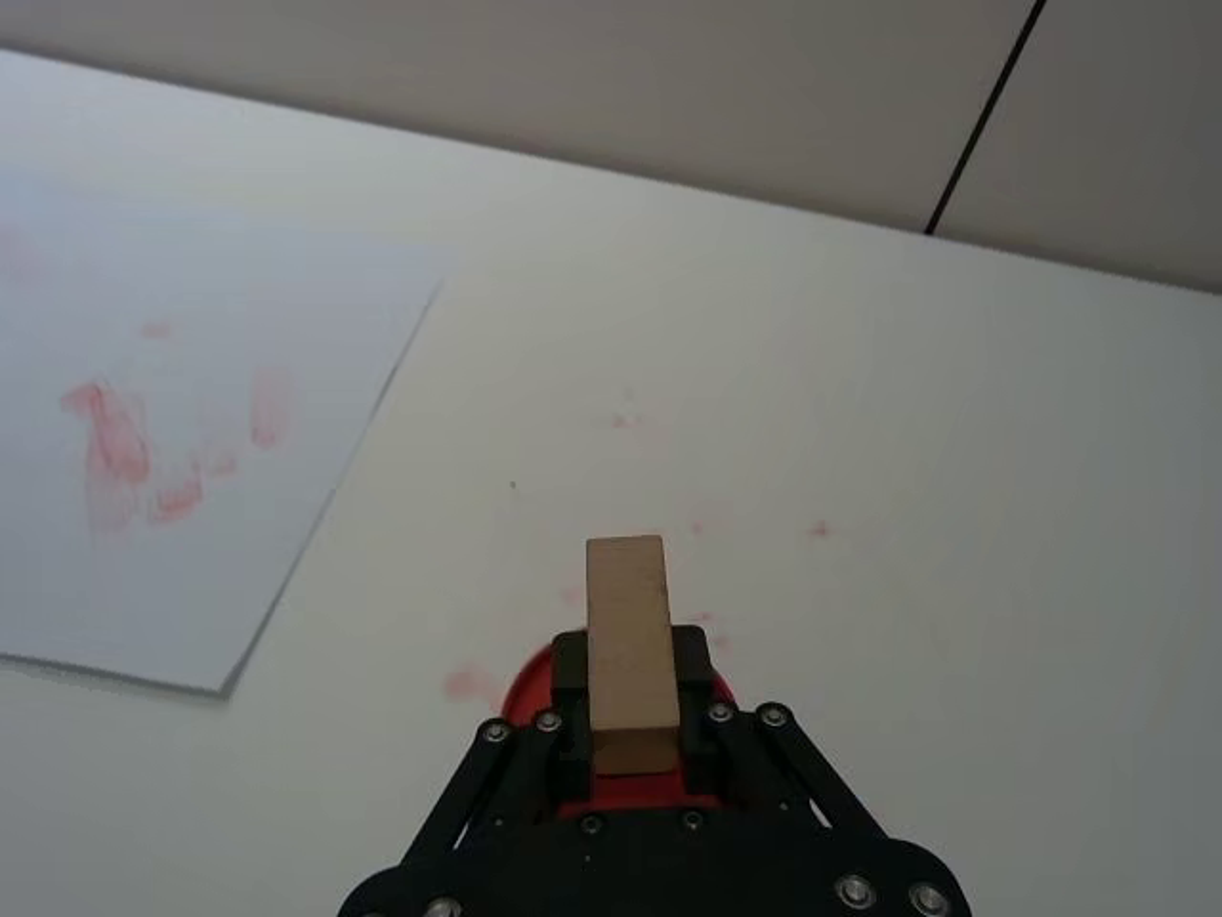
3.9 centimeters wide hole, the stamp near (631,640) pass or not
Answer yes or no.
yes
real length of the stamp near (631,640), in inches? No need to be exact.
It's 2 inches long.
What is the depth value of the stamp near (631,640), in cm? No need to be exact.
Around 16 centimeters.
